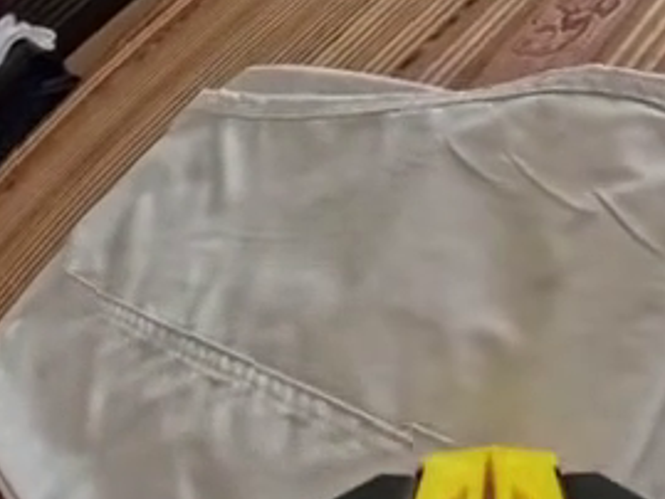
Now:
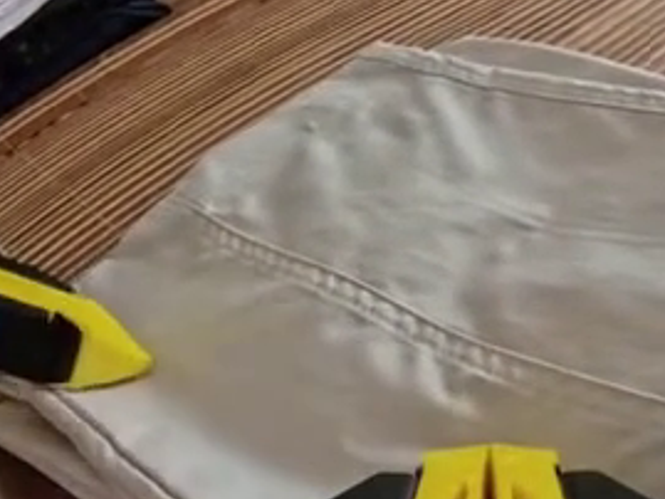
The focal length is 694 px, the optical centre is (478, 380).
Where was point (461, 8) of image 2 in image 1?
[268, 36]
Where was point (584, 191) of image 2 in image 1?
[258, 206]
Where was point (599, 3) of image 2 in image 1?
[369, 3]
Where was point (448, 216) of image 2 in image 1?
[176, 248]
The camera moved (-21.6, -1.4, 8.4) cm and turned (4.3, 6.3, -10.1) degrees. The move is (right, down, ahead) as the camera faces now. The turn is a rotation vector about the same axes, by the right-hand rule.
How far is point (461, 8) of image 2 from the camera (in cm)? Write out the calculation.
Same point in image 1: (268, 36)
Lens distortion: too large to triangulate
Estimated depth ≈ 58.5 cm
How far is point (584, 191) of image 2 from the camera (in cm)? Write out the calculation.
Same point in image 1: (258, 206)
Lens distortion: too large to triangulate
Estimated depth ≈ 32.6 cm
